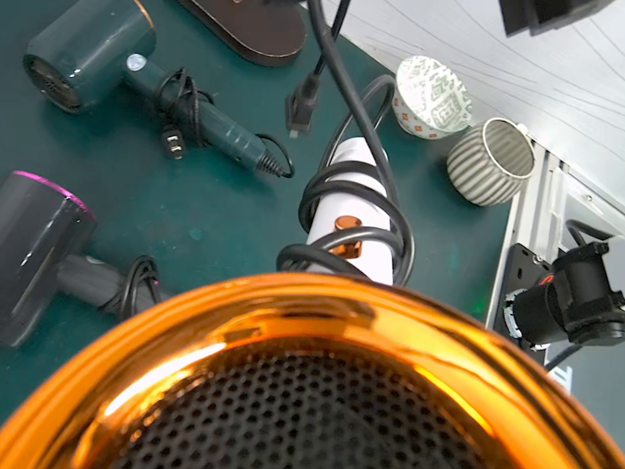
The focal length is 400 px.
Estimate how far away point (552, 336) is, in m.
0.442
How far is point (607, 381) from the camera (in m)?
0.510
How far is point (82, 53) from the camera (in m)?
0.366
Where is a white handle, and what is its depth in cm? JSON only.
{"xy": [351, 209], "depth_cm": 21.2}
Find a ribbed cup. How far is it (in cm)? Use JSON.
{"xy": [491, 159], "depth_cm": 48.4}
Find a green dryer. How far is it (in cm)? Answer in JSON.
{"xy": [92, 46], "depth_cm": 37.2}
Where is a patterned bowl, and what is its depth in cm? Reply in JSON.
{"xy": [431, 95], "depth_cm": 54.3}
